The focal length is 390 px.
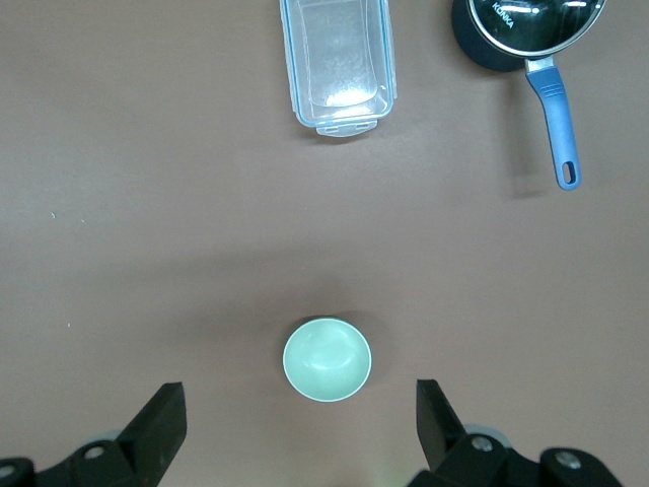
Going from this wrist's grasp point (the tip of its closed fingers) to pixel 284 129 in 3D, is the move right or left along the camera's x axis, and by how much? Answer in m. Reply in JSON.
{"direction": "left", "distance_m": 0.054}

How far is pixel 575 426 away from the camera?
656 millimetres

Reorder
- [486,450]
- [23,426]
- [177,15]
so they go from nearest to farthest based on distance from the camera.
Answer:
[486,450], [177,15], [23,426]

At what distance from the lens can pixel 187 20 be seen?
1.893 feet

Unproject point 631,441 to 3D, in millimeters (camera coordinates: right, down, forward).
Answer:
(513, 332, 657)

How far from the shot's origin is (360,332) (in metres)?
0.64

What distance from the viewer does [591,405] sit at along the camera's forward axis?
650 millimetres

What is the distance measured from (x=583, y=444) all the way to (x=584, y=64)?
0.61 m

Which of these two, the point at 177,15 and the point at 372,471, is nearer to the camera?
the point at 177,15

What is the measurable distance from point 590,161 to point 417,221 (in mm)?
276

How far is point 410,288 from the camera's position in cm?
62.9

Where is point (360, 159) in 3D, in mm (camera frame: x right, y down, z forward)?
(51, -131, 601)

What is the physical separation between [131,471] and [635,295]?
754mm

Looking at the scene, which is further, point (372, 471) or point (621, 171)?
point (372, 471)

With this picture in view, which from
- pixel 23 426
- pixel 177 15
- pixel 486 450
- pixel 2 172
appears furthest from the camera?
pixel 23 426

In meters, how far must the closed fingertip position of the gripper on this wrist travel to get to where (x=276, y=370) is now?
0.52

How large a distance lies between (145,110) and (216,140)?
0.388 feet

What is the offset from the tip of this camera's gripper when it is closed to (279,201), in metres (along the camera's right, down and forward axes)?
(-0.064, -0.128, 0.450)

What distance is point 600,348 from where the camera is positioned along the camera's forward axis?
634mm

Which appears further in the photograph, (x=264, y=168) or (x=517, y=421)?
(x=517, y=421)

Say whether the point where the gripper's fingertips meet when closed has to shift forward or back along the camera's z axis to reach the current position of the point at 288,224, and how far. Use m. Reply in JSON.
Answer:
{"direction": "forward", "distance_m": 0.456}

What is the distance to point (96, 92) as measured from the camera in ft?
1.96

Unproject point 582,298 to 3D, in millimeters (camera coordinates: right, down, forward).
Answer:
(409, 86, 623)

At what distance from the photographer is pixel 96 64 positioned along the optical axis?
59.0 cm

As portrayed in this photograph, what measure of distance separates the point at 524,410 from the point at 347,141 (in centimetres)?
53.3

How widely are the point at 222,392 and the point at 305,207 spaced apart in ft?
1.13

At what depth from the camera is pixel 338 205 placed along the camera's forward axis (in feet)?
2.01
